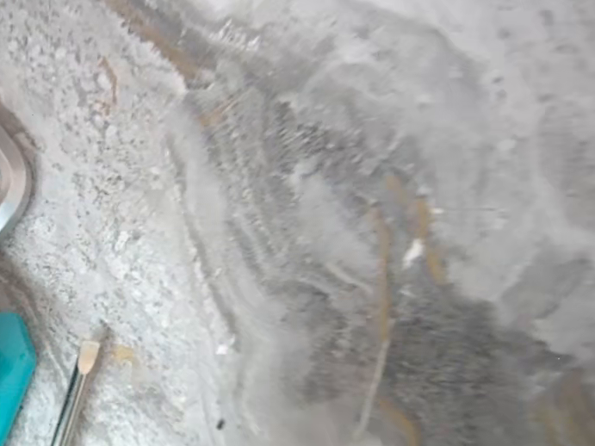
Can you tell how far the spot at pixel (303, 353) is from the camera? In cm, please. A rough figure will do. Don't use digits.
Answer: Sixteen centimetres.
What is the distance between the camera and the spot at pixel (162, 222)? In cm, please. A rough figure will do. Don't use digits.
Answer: Sixteen centimetres.
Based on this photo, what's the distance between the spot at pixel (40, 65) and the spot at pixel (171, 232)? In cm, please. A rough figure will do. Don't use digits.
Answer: Six centimetres.
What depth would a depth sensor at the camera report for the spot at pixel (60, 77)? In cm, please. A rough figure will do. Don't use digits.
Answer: Seventeen centimetres.
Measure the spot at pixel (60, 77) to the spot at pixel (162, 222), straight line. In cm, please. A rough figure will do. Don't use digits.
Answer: Five centimetres.
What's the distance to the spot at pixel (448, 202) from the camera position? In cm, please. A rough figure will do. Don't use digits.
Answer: Sixteen centimetres.
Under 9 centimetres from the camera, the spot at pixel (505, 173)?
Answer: No.
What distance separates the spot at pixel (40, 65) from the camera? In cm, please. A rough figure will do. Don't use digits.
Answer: Seventeen centimetres.
